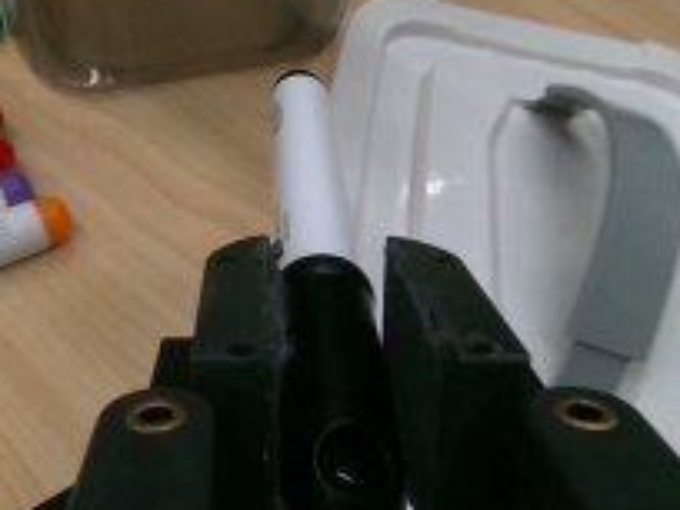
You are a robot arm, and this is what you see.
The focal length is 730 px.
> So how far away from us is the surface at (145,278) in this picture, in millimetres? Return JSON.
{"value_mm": 218}
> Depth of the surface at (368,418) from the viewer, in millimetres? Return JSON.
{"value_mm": 85}
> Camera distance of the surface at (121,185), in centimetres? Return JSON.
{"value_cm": 23.7}
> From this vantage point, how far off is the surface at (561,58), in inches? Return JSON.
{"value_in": 12.3}
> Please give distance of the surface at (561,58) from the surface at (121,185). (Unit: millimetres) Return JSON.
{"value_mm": 191}
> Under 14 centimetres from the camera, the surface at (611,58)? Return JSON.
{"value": false}
